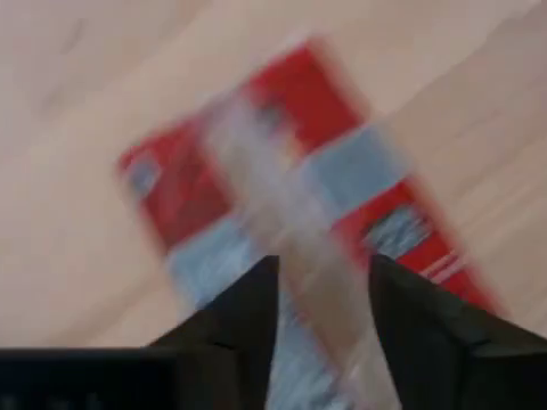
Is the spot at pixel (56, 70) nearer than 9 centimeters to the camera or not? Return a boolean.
False

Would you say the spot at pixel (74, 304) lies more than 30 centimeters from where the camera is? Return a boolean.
False

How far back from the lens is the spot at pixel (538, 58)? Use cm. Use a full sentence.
The spot at pixel (538, 58) has a depth from the camera of 16.4 centimeters.

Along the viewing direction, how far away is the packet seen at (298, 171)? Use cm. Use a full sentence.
From where the picture was taken, the packet seen at (298, 171) is about 15.6 centimeters away.

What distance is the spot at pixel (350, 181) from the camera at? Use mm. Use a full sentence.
The distance from the camera to the spot at pixel (350, 181) is 154 millimeters.

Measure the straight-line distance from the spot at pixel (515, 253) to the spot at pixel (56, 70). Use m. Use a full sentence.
The estimated distance from the spot at pixel (56, 70) to the spot at pixel (515, 253) is 0.230 meters.

